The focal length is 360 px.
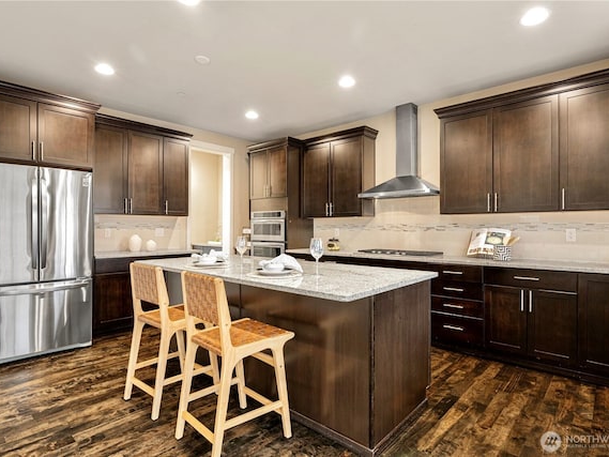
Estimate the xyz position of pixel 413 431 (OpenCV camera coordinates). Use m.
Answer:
(0.65, 1.21, 2.16)

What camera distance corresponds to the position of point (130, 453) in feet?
6.29

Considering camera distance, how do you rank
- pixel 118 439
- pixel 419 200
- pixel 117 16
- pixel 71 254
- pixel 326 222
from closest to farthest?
1. pixel 118 439
2. pixel 117 16
3. pixel 71 254
4. pixel 419 200
5. pixel 326 222

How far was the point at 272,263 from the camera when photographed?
7.46ft

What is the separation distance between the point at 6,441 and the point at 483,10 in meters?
3.95

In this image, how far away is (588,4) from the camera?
7.90 feet

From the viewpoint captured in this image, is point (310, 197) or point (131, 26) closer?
point (131, 26)

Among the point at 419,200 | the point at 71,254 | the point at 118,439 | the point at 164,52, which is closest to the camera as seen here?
the point at 118,439

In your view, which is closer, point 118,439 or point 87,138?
point 118,439

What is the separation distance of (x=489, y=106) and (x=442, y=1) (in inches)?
62.3

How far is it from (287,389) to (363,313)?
82cm

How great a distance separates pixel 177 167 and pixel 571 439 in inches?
184

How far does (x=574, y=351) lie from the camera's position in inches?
115

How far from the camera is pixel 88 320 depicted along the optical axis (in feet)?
11.9

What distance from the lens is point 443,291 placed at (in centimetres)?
360

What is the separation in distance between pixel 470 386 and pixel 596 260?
1.71 meters

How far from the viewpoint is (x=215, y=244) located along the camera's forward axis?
6360mm

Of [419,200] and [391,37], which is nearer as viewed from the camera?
[391,37]

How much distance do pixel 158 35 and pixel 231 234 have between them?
3.49m

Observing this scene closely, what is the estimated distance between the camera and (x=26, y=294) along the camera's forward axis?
10.7 feet

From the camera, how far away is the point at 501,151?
11.6ft

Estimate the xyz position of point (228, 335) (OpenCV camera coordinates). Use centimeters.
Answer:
(-39, 54, 182)

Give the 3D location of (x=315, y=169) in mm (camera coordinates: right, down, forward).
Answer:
(147, -837, 5141)
